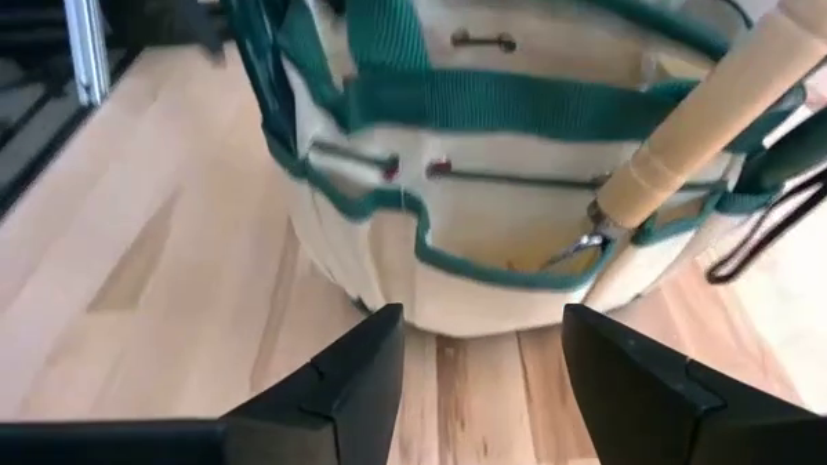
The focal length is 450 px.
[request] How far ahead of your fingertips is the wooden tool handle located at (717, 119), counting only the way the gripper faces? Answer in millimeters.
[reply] 21 millimeters.
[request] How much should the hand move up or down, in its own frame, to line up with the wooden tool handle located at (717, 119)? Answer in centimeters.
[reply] Up 4.5 centimeters.
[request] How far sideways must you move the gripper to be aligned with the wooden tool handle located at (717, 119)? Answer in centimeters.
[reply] Right 5.8 centimeters.
